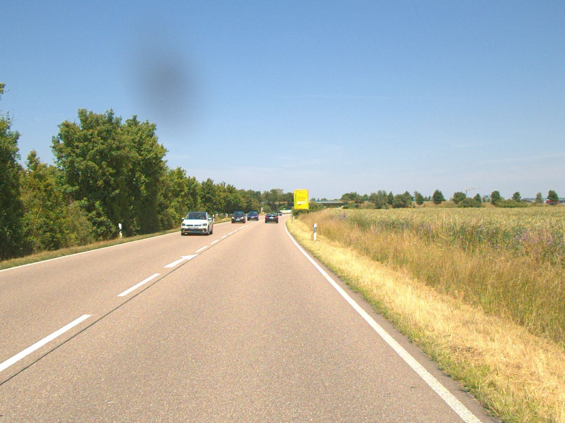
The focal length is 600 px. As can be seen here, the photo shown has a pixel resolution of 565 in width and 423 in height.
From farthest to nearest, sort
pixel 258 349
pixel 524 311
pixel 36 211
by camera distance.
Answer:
pixel 36 211
pixel 524 311
pixel 258 349

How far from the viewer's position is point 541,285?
30.8ft

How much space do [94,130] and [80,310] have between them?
24.8 meters

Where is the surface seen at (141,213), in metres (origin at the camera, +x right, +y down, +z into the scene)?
(-9.38, 0.11, 40.11)

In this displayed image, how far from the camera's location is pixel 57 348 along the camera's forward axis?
6634 mm

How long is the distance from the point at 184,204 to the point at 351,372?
56.5 m

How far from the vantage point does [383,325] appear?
27.2ft

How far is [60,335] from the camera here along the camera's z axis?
24.1 feet

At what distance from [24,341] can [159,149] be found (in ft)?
117

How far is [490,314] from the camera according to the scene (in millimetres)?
10520

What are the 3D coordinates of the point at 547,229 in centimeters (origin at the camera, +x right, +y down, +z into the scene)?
(597, 39, 1364)

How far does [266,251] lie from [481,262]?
1236 cm

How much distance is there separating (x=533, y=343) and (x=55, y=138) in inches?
1239

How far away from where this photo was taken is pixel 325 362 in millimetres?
6226

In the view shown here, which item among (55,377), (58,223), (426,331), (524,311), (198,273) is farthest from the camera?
(58,223)

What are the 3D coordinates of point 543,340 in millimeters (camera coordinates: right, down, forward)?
(3498, 1649, 8124)

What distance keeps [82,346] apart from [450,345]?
163 inches

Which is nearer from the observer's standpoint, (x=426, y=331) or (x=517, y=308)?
(x=426, y=331)

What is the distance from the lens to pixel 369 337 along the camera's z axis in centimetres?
754

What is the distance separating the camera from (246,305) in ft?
32.5

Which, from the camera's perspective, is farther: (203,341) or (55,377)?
(203,341)

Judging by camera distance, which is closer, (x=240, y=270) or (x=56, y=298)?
(x=56, y=298)

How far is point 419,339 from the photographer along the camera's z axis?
7.26 meters
